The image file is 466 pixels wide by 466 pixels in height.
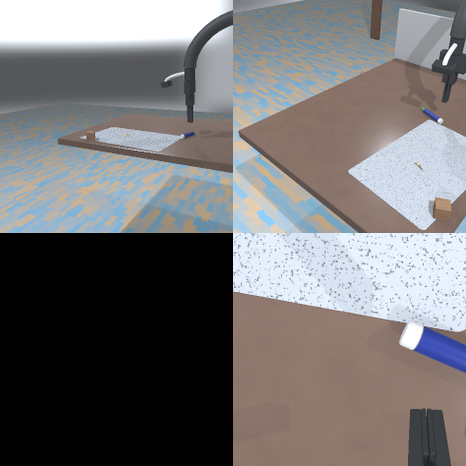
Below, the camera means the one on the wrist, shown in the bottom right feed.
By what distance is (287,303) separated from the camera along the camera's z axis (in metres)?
0.24

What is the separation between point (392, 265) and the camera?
213mm

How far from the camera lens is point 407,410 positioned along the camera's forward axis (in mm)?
250

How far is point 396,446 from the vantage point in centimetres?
26.4

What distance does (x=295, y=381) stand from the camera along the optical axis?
26.0 cm

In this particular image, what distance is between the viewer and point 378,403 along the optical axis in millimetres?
252
